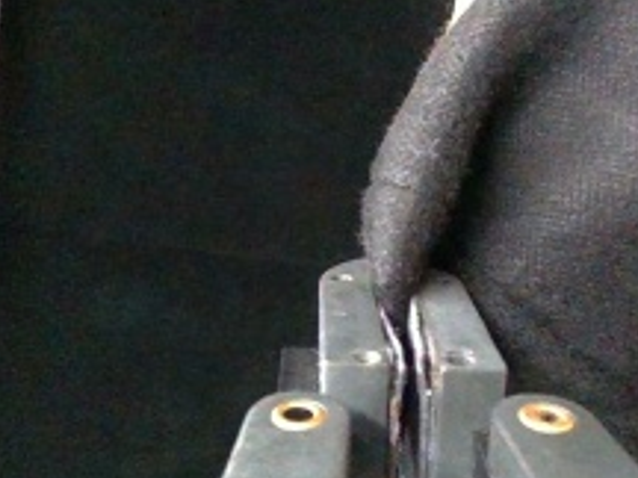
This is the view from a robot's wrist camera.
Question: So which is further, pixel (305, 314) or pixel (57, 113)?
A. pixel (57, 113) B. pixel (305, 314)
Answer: B

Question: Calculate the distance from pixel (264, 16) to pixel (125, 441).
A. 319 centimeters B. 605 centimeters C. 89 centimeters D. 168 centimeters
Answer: C

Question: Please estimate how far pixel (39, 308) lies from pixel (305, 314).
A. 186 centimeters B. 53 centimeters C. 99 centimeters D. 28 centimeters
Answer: B

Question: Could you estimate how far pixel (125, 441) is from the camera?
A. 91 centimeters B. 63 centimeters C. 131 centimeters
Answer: C

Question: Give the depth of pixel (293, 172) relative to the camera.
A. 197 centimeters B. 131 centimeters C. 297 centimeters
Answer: B

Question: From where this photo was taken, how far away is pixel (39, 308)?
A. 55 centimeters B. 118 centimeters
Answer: B

